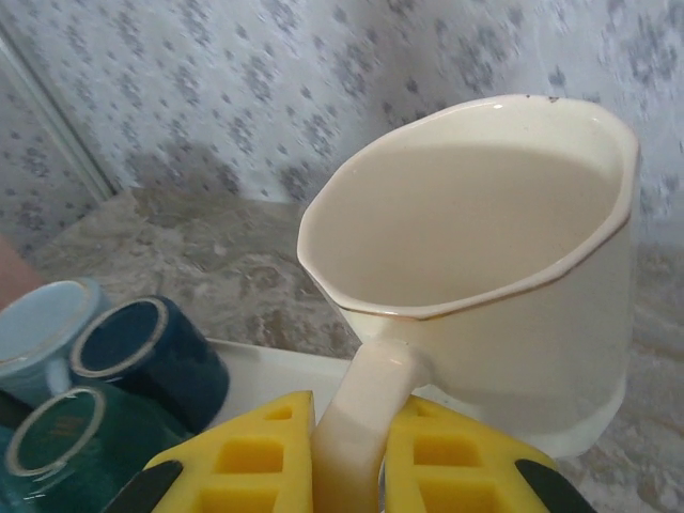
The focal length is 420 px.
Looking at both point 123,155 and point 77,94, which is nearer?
point 77,94

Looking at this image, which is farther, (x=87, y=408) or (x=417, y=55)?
(x=417, y=55)

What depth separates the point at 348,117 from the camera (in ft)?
1.378

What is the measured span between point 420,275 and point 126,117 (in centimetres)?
61.0

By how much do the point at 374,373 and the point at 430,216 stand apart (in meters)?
0.074

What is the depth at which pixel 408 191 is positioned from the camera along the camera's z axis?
14.1cm

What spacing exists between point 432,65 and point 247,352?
28.8 cm

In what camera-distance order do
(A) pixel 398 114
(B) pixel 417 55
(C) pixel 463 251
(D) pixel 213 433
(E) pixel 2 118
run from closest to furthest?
(D) pixel 213 433 < (C) pixel 463 251 < (B) pixel 417 55 < (A) pixel 398 114 < (E) pixel 2 118

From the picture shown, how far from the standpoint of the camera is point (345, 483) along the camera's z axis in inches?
2.72

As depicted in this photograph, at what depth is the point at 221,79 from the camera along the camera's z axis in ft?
1.538

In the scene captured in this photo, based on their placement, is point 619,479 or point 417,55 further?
point 417,55

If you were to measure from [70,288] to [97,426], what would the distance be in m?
0.201

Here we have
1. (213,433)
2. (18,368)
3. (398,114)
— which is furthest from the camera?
(398,114)

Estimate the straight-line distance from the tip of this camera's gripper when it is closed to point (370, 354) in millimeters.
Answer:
17

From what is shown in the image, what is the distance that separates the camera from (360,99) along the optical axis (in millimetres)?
401

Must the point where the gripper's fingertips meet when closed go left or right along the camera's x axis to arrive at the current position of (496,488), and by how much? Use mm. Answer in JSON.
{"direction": "right", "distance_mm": 19}

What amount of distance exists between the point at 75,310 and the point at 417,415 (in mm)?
341

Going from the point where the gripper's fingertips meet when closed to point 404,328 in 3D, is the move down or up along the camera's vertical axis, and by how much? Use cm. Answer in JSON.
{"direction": "up", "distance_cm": 2.1}

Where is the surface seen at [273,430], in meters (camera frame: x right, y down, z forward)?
(-0.012, 0.030, 0.073)

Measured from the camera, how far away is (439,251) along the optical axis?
146 mm

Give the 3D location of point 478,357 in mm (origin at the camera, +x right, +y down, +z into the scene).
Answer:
(28, 21, 86)

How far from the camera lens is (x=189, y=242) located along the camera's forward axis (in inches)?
21.36

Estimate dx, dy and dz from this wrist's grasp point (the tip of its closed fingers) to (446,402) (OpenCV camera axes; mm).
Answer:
(23, -1, 4)

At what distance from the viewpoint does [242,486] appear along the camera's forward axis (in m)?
0.058

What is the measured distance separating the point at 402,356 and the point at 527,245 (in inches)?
2.75

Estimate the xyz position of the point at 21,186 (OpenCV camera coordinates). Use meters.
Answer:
(-0.507, -0.111, 0.651)

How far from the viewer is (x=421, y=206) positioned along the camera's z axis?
0.467 ft
